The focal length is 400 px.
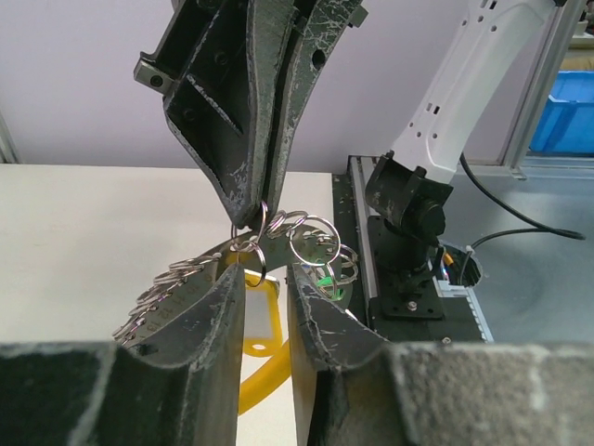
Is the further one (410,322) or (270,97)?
(410,322)

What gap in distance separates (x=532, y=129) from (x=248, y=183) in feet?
2.421

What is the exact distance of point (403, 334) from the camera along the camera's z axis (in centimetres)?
45.4

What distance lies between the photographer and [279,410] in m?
0.380

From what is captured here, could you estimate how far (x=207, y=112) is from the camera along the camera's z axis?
18.6 centimetres

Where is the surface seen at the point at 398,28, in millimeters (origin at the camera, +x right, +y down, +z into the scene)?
(166, -320, 669)

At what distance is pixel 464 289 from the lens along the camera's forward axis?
0.513 metres

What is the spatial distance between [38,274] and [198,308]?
21.04 inches

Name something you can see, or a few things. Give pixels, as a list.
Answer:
- yellow tag [259,321]

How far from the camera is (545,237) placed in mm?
610

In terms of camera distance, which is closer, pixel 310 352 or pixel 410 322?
pixel 310 352

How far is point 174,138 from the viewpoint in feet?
2.611

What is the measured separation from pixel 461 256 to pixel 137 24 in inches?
25.29

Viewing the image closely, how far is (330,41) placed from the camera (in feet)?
0.589

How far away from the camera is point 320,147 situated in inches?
31.36

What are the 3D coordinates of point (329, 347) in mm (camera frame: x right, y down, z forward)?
(6, 23, 75)

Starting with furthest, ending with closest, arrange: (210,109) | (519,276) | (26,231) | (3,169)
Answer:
(3,169)
(26,231)
(519,276)
(210,109)

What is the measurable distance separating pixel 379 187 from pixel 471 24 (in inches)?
7.29
